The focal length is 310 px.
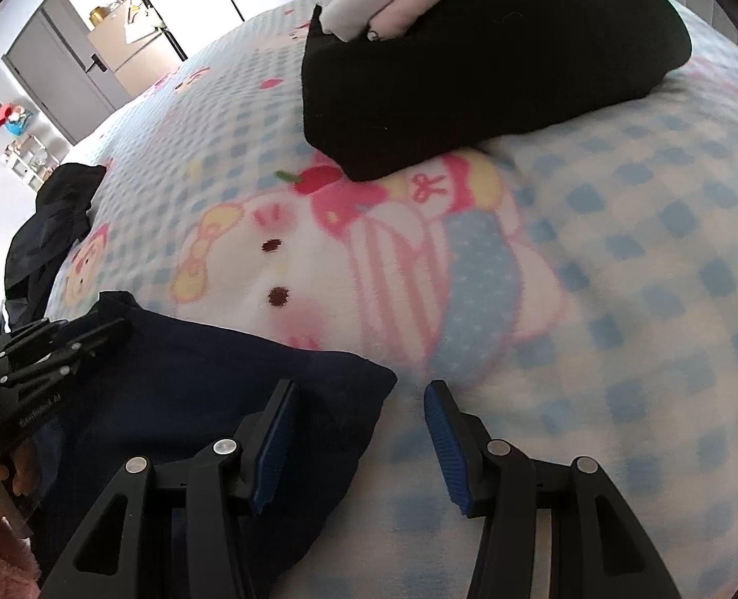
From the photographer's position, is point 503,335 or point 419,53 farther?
point 419,53

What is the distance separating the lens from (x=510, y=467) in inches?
2.50

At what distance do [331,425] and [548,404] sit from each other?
0.075 metres

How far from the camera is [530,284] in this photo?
112 mm

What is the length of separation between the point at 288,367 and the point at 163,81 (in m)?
1.156

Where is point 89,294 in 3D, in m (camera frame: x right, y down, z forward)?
(-0.278, -0.007, 0.220)

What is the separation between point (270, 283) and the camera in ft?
0.503

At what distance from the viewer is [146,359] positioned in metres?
0.154

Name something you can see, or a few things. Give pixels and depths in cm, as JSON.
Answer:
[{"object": "checked bed", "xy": [615, 291], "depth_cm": 9.0}]

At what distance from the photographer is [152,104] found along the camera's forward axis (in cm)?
56.6

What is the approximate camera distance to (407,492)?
0.086m

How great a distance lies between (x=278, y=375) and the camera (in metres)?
0.123

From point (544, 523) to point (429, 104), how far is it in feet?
0.639

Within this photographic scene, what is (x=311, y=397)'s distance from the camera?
11.1 cm

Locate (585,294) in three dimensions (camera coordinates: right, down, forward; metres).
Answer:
(0.083, -0.002, 0.100)

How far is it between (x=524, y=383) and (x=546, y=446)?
23 millimetres

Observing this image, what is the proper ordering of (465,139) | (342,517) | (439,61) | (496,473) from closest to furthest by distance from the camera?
(496,473) < (342,517) < (439,61) < (465,139)

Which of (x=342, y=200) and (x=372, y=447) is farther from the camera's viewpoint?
(x=342, y=200)
